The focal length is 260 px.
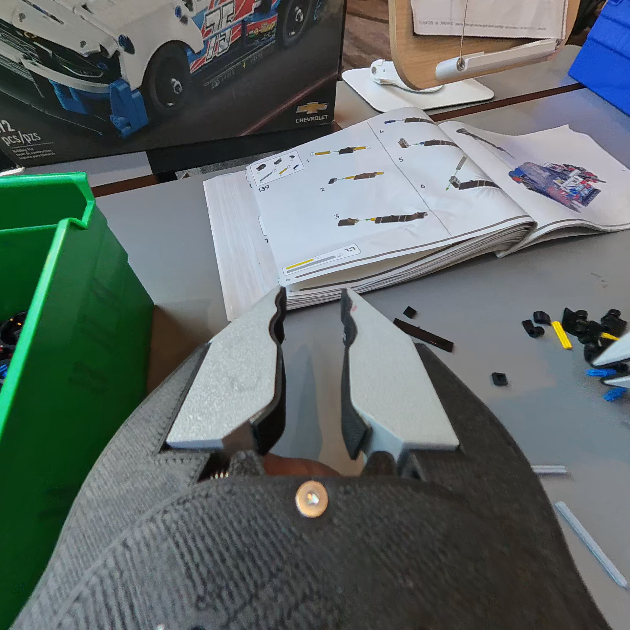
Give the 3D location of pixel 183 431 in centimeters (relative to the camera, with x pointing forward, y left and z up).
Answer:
(6.5, 3.3, -2.9)

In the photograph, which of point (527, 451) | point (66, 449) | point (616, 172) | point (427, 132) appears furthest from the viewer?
point (616, 172)

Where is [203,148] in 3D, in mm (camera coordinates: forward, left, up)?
(333, 140, 209)

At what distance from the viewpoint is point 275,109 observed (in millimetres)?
338

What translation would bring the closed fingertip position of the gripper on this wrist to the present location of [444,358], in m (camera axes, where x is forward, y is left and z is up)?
(0.050, -0.099, -0.049)

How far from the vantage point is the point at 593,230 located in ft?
0.892

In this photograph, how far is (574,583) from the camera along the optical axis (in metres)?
0.043

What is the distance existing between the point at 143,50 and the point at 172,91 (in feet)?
0.119

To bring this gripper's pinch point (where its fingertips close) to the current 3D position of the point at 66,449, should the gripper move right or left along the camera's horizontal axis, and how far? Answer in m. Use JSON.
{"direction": "left", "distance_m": 0.095}

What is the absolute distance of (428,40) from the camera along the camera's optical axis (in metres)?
0.298

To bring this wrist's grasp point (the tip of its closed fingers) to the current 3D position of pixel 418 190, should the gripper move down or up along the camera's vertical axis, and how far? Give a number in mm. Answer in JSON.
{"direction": "up", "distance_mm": 100}

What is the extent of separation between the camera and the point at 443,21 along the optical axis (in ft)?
0.955

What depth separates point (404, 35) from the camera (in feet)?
0.933

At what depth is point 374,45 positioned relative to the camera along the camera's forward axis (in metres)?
2.388

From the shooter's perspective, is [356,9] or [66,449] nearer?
[66,449]

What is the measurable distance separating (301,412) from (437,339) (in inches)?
4.67

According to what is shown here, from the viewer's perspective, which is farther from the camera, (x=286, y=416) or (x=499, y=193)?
(x=499, y=193)

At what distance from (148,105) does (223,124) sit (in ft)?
0.263

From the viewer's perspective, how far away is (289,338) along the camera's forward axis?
206mm

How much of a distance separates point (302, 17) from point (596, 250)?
0.389 m

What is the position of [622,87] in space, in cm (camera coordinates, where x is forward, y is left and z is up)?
(42.8, -49.8, 36.9)

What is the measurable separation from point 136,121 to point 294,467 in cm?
39.0

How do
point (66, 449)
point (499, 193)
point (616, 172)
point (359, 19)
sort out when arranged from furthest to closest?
point (359, 19), point (616, 172), point (499, 193), point (66, 449)

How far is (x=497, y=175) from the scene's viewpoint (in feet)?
0.906

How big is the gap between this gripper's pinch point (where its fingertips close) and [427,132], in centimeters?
24.0

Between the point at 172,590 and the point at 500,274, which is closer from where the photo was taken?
the point at 172,590

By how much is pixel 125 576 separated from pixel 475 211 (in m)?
0.278
